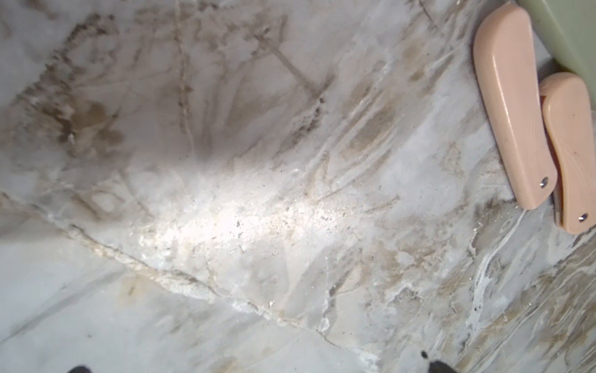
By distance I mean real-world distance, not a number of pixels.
Question: Can you measure the point at <75, 319> to the point at <81, 315>?
Answer: 0.3 cm

Question: Which is more close to camera, the point at <566, 183> or the point at <75, 319>?
A: the point at <566, 183>
B: the point at <75, 319>
Answer: B

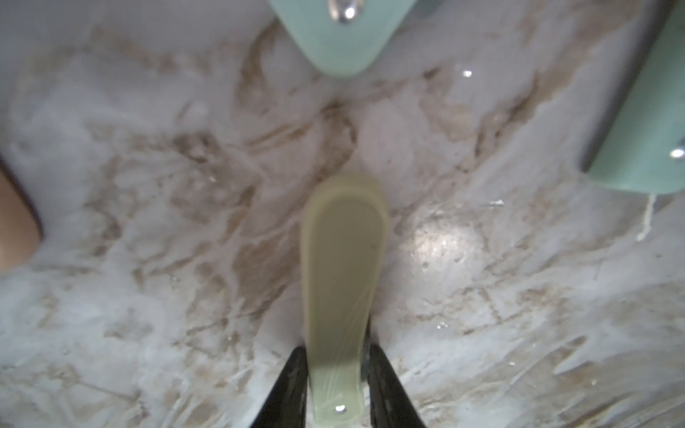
Question: Can you measure the point at <579, 398> to the point at <606, 275>?
A: 6.7 cm
B: 12.7 cm
C: 3.5 cm
Answer: A

Question: Which is more close to camera, the point at <579, 398> or the point at <606, 275>?
A: the point at <579, 398>
B: the point at <606, 275>
Answer: B

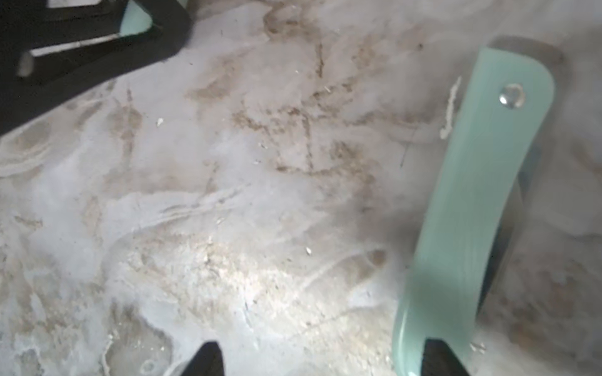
Question: Can you measure the point at <155, 282> to the point at <416, 351>?
A: 3.9 cm
B: 10.3 cm
C: 6.4 cm
Answer: B

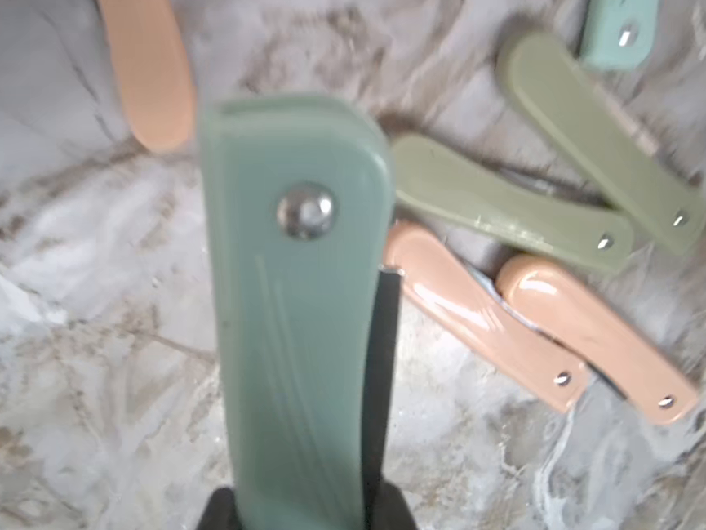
Question: Can you measure the point at <449, 474> to the point at <146, 245>?
A: 14.9 cm
B: 30.7 cm
Answer: A

